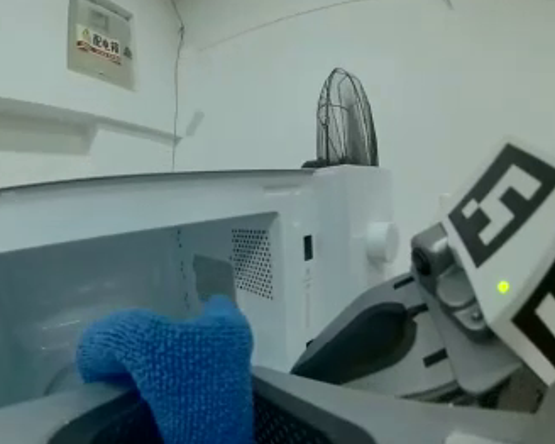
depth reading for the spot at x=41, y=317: 26 cm
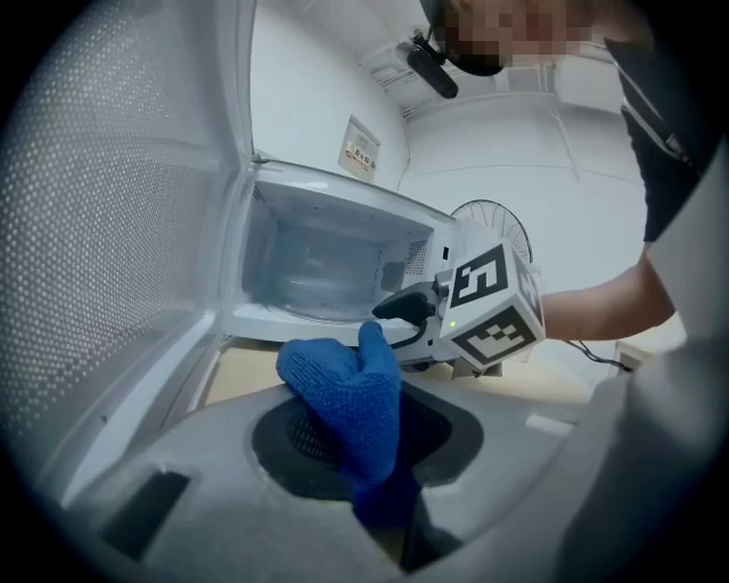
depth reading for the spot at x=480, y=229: 26 cm
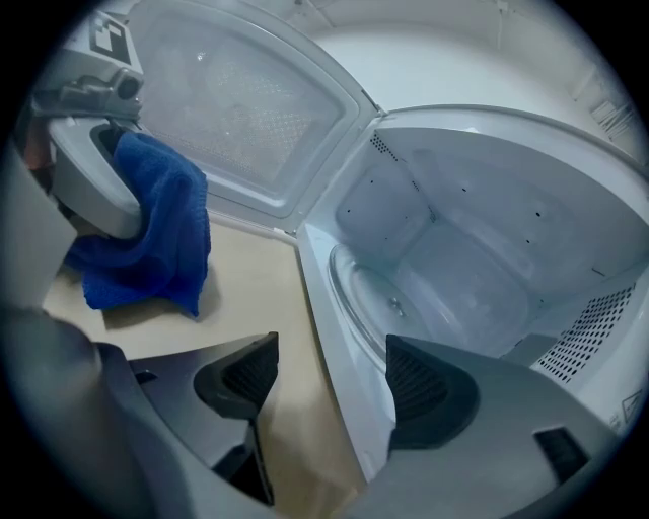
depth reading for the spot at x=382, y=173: 23 cm
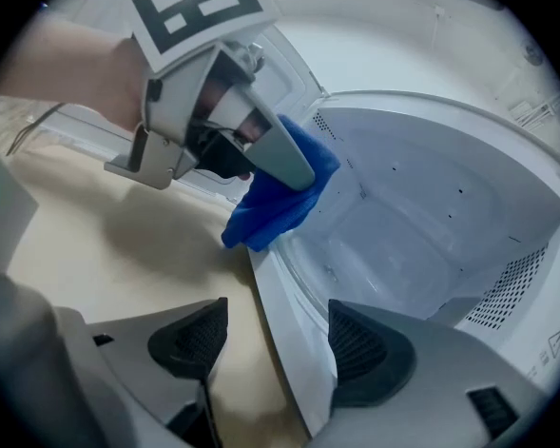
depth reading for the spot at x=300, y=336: 9 cm
